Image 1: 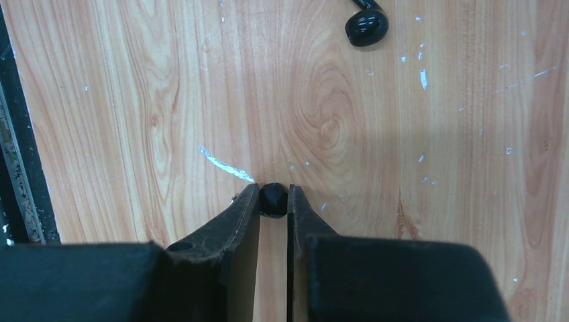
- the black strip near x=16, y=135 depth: 17 cm
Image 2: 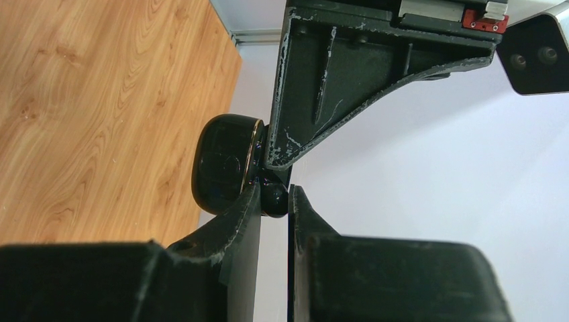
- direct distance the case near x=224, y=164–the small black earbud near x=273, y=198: 3 cm
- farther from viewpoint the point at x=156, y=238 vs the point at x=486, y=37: the point at x=156, y=238
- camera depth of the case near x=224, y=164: 14 cm
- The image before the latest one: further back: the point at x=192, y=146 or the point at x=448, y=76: the point at x=192, y=146
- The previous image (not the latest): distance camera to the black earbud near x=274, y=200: 15 cm
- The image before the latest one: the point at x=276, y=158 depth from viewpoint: 15 cm
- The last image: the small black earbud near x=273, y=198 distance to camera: 15 cm
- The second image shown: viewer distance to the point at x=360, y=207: 63 cm
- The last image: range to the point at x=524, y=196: 57 cm
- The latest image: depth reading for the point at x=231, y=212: 10 cm
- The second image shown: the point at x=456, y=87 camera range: 67 cm
